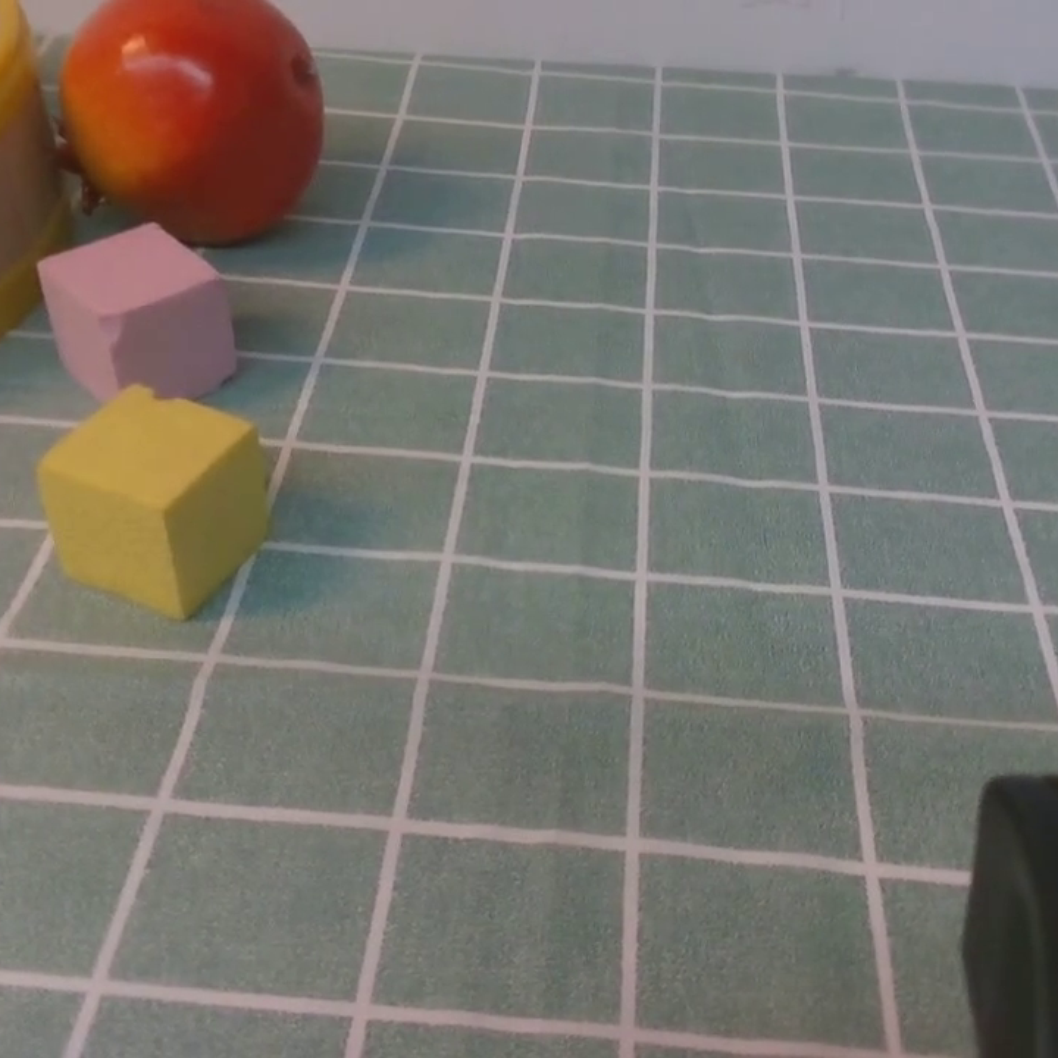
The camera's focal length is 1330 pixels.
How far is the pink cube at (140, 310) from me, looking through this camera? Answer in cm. 34.2 cm
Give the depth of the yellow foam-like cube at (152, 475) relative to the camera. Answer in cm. 29.3 cm
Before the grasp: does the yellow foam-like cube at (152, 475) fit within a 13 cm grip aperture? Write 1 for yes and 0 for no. 1
